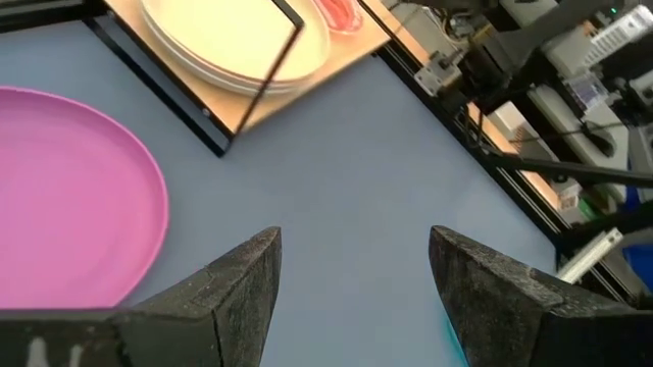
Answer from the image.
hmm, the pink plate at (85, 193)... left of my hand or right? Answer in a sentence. The pink plate is positioned to the gripper's left.
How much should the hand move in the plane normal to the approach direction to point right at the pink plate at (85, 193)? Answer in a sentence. Aligning the claw with the pink plate at (85, 193) in the gripper's own frame takes 0.211 m left and 0.041 m down.
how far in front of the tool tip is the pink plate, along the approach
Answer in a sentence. The forward offset of the pink plate from the gripper's fingertips along the approach axis is 0.153 m.
